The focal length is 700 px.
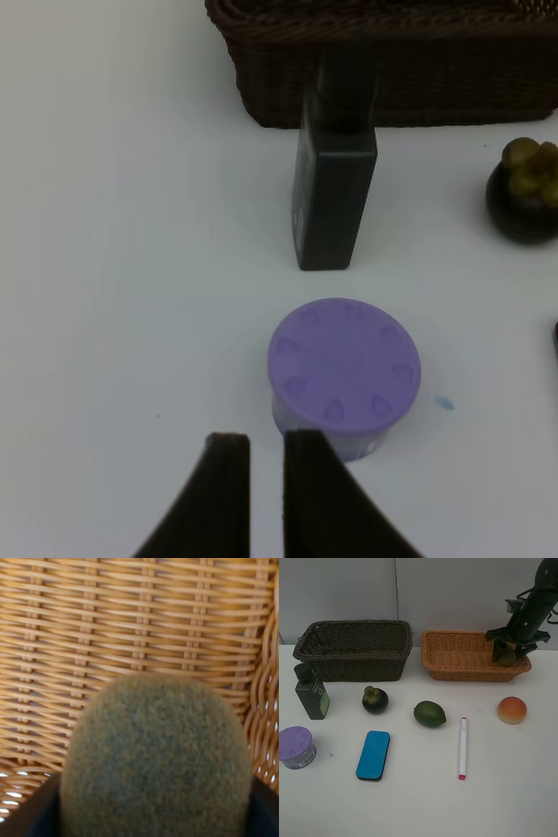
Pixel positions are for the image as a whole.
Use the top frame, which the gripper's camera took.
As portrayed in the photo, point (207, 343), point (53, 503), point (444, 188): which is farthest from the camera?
point (444, 188)

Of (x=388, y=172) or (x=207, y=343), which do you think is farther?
(x=388, y=172)

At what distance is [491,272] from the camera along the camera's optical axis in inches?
18.09

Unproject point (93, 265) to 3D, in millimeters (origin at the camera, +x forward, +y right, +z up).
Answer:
(442, -117, 8)

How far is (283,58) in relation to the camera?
454 millimetres

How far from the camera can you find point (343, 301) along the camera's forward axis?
1.227 ft

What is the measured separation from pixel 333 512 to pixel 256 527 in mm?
278

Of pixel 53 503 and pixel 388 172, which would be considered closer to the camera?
pixel 53 503

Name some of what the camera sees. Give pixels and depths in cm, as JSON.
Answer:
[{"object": "bottle", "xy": [337, 188], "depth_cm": 38.6}, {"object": "mangosteen", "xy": [537, 188], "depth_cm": 43.6}, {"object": "purple-lidded tub", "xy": [345, 369], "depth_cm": 35.0}]

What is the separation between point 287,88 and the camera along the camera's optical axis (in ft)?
1.575

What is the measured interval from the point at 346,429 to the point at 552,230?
8.01 inches

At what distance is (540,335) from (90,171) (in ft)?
1.031

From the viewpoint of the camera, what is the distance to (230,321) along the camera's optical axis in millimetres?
424

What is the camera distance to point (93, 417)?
381 mm

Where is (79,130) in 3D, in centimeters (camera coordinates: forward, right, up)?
(51.3, -14.6, 10.9)

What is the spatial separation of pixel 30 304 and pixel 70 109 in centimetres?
17.7

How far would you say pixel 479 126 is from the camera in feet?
1.773

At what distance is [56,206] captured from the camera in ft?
1.539
